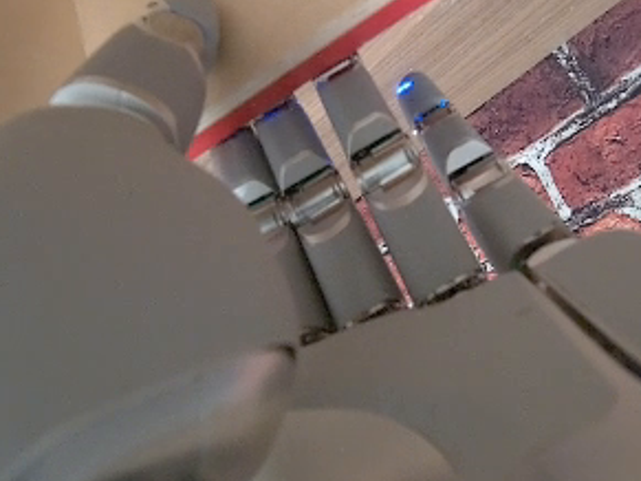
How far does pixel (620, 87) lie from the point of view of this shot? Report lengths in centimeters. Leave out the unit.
35.2
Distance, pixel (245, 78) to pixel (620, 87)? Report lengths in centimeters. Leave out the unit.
34.5
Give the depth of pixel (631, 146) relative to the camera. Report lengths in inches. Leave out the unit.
13.8
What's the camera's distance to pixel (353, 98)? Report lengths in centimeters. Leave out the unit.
12.6
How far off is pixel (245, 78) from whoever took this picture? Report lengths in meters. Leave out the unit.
0.120
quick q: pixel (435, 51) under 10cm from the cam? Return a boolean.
False
